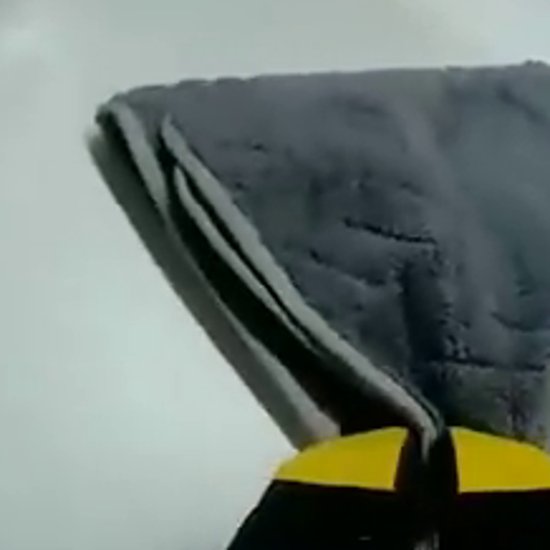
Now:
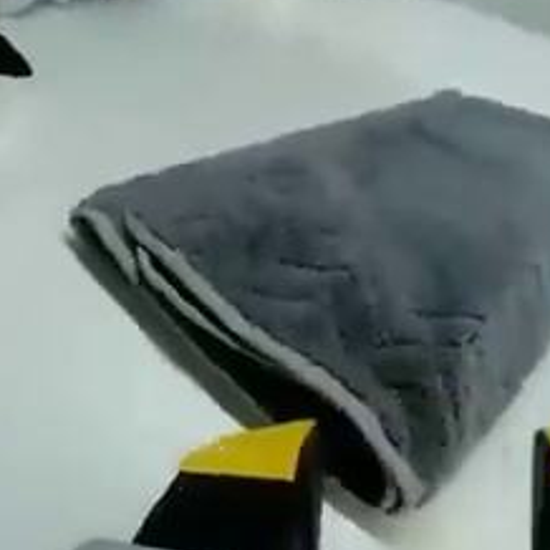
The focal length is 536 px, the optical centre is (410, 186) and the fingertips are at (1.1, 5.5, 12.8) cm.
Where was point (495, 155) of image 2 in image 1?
out of view
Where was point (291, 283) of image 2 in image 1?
[360, 252]
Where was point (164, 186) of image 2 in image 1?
[215, 99]
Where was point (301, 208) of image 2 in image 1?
[378, 156]
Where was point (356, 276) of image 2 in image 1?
[441, 256]
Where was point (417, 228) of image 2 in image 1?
[501, 209]
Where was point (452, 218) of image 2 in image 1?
[538, 202]
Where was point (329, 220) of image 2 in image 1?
[411, 176]
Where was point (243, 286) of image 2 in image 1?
[299, 246]
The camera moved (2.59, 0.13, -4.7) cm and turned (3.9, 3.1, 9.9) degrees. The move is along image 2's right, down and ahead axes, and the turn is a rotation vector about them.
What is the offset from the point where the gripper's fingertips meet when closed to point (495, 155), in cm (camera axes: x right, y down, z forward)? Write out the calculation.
Match in image 1: out of view, so can't triangulate
Depth by eye ≈ 34.9 cm
Right of the camera = (x − centre x) × depth / focal length = (495 − 410) × 34.9 / 536 = 5.5 cm
Down from the camera = (y − centre y) × depth / focal length = (155 − 186) × 34.9 / 536 = -2.0 cm
From the fingertips = (right, down, depth) − fingertips = (5.5, -2.0, 34.9) − (1.1, 5.5, 12.8) = (4.4, -7.5, 22.1) cm
Would the fingertips close on that exact spot? no
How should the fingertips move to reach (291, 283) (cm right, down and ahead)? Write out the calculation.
Match in image 1: (360, 252)
Lens distortion: small
With the camera's turn undone = (360, 252) rotated by (-3.9, -3.1, -9.9) degrees = (345, 300)
Shift in x = 345 − 291 = 54 px
Pixels from centre = 345 − 410 = -65 px
Depth = (focal length × move right − pixels from centre × move ahead) / shift = (536 × 2.59 − (-65) × (-4.7)) / 54 = (1388.24 − 305.5) / 54 = 1082.74 / 54 = 20.1 cm
Right of the camera ≈ -4.6 cm
Down from the camera ≈ 3.8 cm
From the fingertips = (right, down, depth) − fingertips = (-4.6, 3.8, 20.1) − (1.1, 5.5, 12.8) = (-5.7, -1.7, 7.3) cm
Would the fingertips close on that exact spot? no
